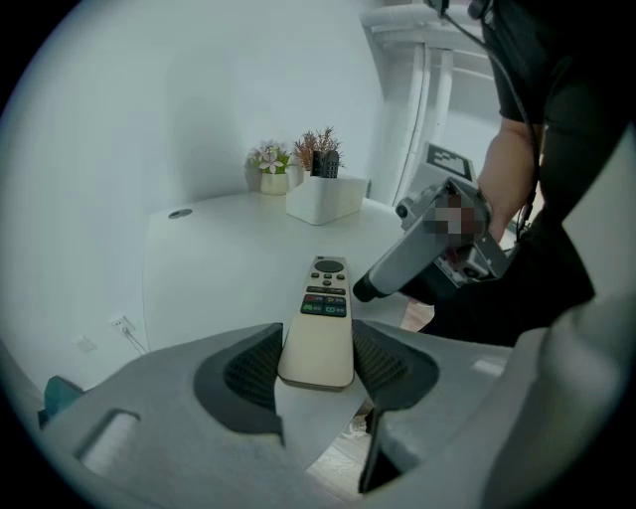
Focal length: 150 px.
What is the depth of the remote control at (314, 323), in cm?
10.5
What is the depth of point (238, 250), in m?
0.230
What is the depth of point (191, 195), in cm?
39.6
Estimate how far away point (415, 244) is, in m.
0.103
